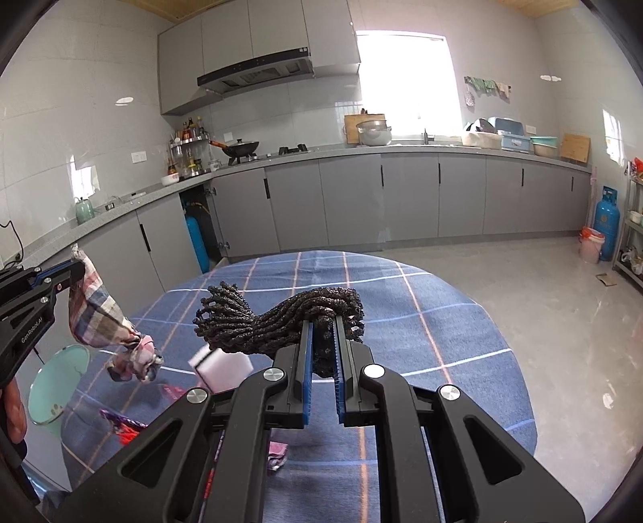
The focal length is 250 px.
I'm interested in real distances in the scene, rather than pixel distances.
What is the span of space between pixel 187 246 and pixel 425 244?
1709 mm

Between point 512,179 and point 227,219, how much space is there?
92.14 inches

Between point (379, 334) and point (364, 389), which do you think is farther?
point (379, 334)

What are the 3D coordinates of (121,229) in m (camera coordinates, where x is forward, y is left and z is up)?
(0.853, 0.887, 0.153)

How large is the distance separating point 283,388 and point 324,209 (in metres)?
1.725

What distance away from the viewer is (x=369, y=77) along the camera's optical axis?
5.644 feet

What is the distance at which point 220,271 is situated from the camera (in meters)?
0.484

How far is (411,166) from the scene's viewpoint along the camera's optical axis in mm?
1542

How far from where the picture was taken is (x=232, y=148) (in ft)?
5.595

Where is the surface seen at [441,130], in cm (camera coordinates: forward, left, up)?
(186.0, -115.2, 124.5)

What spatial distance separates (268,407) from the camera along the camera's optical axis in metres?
0.066

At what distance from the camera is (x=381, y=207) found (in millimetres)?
1703

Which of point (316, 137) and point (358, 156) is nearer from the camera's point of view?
point (358, 156)

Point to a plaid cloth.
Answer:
(95,314)

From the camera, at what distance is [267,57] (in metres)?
1.318

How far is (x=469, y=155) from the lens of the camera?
1.446 metres

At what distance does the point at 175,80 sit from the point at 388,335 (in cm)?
250.4

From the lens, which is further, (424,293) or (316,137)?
(316,137)
